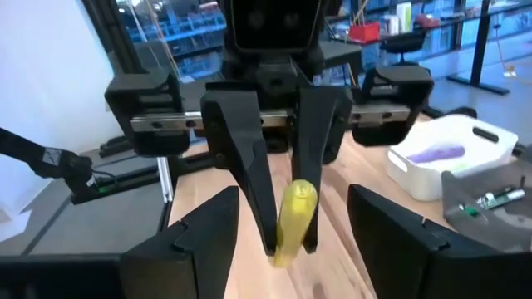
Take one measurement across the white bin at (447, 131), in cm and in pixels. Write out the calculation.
True size ≈ 21.4 cm
Opposite edges: (393, 179), (494, 125)
Apparent size = √((494 - 393)² + (179 - 125)²) = 115 px
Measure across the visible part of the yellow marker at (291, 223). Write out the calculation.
True size ≈ 1.1 cm
Opposite edges: (278, 220), (307, 228)
Apparent size = √((307 - 278)² + (228 - 220)²) = 30 px
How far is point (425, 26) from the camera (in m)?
2.377
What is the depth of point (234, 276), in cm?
42.9
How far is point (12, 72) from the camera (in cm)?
285.7
